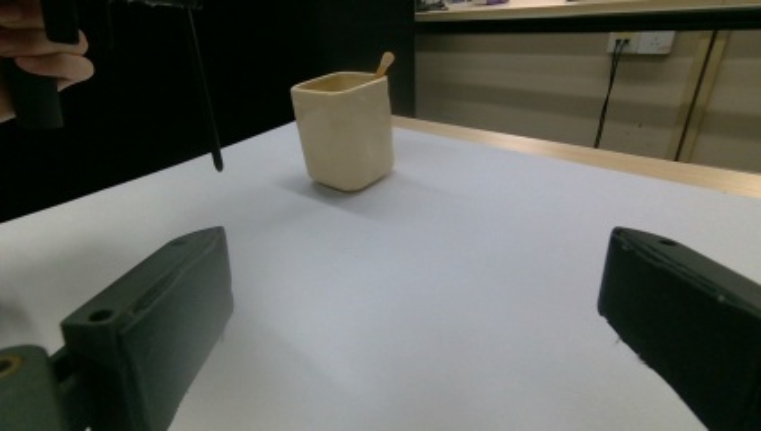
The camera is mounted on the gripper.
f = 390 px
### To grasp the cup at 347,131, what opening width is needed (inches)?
3.9

